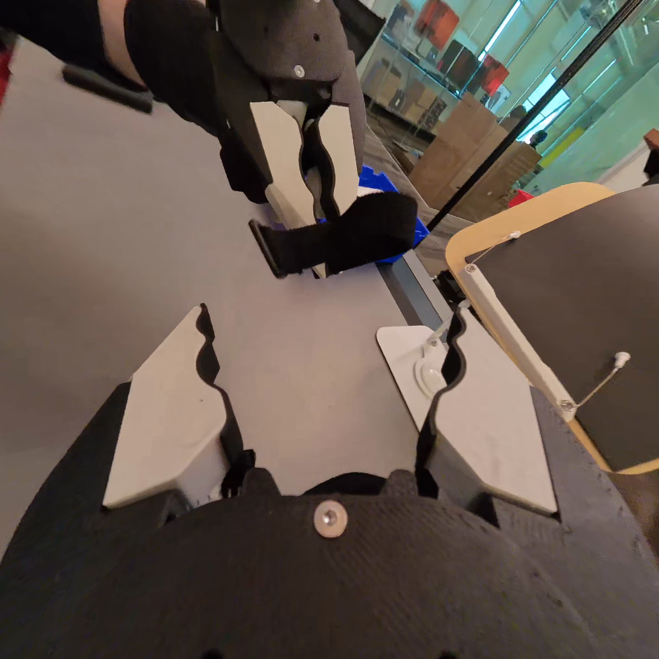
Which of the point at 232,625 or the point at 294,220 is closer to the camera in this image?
the point at 232,625

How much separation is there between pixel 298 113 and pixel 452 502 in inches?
8.58

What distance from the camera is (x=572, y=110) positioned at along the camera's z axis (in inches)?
148.47

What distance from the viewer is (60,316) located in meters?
0.27

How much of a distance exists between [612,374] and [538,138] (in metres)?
5.25

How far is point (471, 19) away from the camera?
4031mm

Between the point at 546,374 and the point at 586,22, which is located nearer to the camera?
the point at 546,374

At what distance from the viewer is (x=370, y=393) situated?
1.324 feet

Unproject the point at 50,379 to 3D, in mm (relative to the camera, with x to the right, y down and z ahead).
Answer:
(-242, 43, 240)

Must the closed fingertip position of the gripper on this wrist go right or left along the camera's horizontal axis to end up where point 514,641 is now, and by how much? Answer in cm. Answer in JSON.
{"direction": "right", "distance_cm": 2.5}

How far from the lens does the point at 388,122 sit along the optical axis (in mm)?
4580

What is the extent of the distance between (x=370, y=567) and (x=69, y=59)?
0.35 m

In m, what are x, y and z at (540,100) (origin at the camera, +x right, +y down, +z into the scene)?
(1.029, -1.115, 1.347)

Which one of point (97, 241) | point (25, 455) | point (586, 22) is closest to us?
point (25, 455)

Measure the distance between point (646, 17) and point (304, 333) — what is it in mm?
5839

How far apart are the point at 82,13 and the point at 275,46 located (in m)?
0.15

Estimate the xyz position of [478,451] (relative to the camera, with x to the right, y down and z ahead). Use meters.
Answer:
(0.035, 0.029, 0.065)

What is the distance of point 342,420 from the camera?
0.36 meters

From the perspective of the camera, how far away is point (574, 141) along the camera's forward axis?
12.041 ft

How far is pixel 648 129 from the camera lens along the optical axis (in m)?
2.96

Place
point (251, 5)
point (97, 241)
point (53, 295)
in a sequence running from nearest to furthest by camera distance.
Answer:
point (251, 5) → point (53, 295) → point (97, 241)

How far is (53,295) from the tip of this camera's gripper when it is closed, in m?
0.30

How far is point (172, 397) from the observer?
0.08m

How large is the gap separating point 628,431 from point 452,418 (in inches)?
13.67

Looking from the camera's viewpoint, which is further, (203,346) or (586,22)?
(586,22)

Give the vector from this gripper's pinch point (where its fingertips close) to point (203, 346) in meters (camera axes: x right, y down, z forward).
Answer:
(-0.045, 0.021, -0.055)

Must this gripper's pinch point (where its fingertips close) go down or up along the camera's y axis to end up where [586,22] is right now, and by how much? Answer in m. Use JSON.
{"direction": "up", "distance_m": 4.143}
